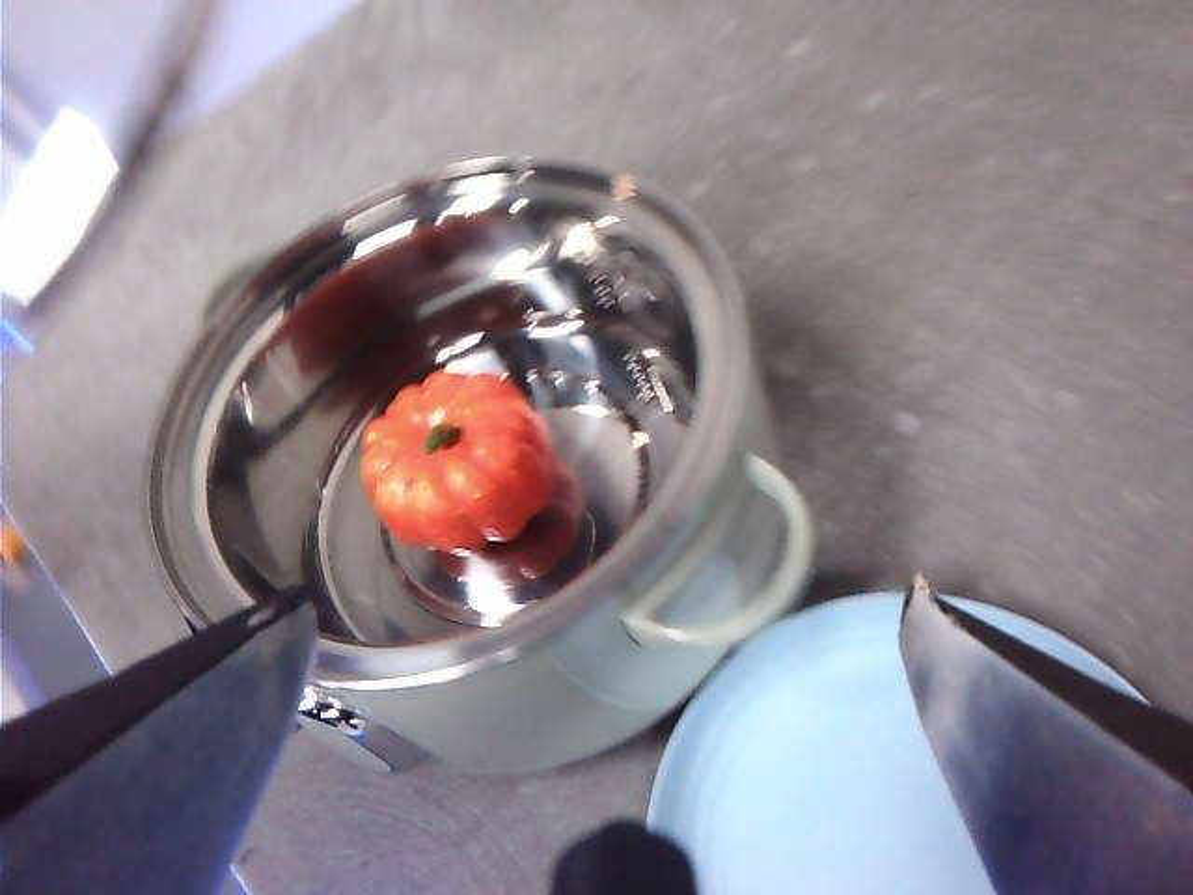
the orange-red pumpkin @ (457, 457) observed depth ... 32.9cm
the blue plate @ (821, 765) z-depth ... 33.8cm
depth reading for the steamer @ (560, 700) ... 28.6cm
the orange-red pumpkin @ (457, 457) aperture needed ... 7.6cm
